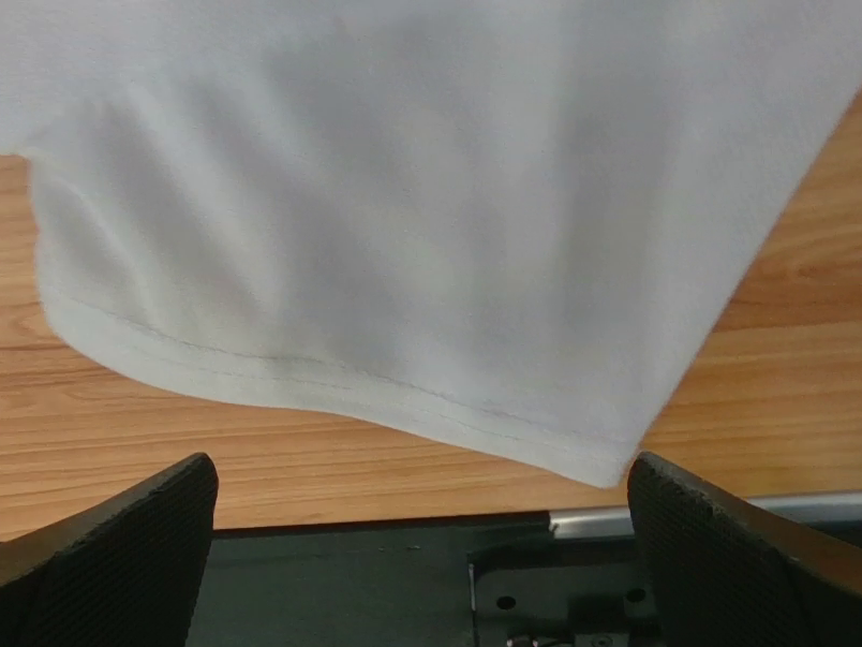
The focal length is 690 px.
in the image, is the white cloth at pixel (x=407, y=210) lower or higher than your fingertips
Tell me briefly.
In the image, the white cloth at pixel (x=407, y=210) appears higher than the fingertips.
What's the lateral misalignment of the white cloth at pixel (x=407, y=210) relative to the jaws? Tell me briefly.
I'd say 0.005 m to the left.
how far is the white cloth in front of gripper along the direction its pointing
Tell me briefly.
Approximately 0.054 m.
